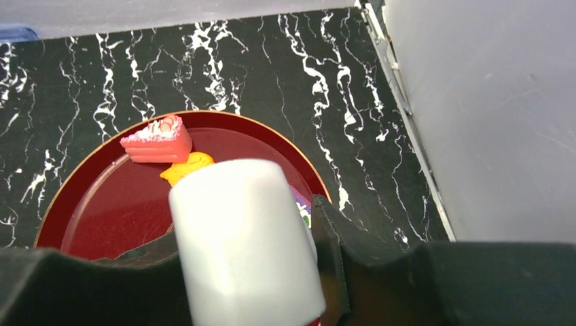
Input: Q: lateral offset of the white mug from the end effector's fingertips. Use cm. Return JSON. Positive means right.
Output: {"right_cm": -0.5}
